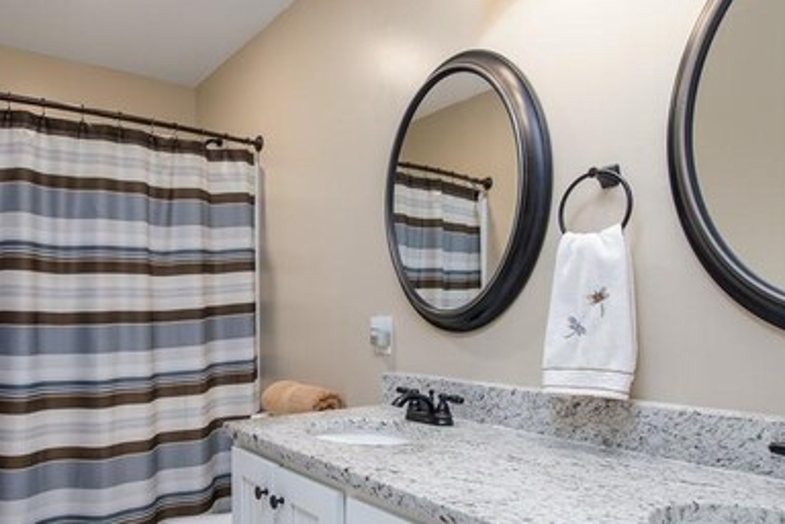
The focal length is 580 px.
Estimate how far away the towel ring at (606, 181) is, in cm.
127.1
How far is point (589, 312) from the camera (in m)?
1.235
